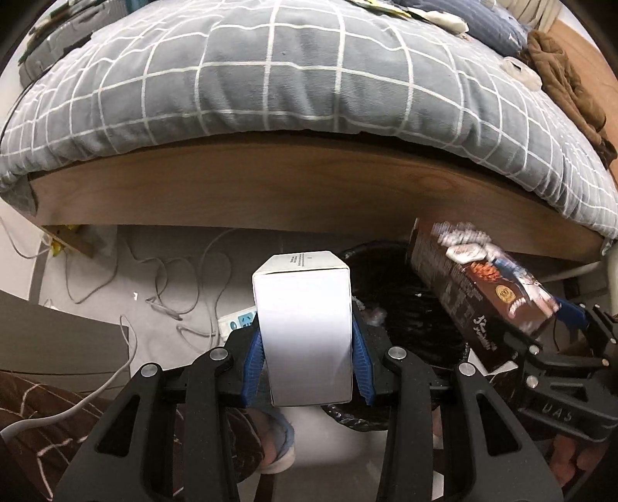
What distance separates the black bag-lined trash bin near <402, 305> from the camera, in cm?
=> 44 cm.
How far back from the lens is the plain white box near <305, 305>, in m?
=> 0.09 m.
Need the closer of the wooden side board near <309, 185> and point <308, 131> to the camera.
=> Point <308, 131>.
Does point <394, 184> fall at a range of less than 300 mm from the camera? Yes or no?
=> Yes.
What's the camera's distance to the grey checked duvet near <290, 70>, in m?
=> 0.12 m.
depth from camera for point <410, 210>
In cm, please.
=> 27 cm.
